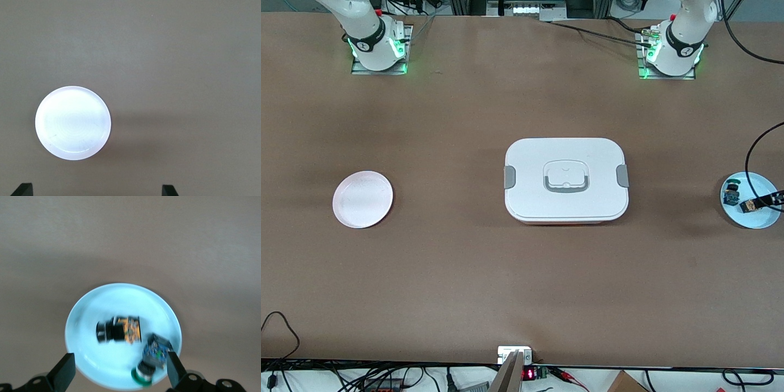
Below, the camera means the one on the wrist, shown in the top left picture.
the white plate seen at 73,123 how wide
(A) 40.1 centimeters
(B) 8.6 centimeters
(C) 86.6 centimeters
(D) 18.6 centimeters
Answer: D
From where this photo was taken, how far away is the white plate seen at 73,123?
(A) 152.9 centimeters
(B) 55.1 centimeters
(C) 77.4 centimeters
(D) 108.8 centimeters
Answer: B
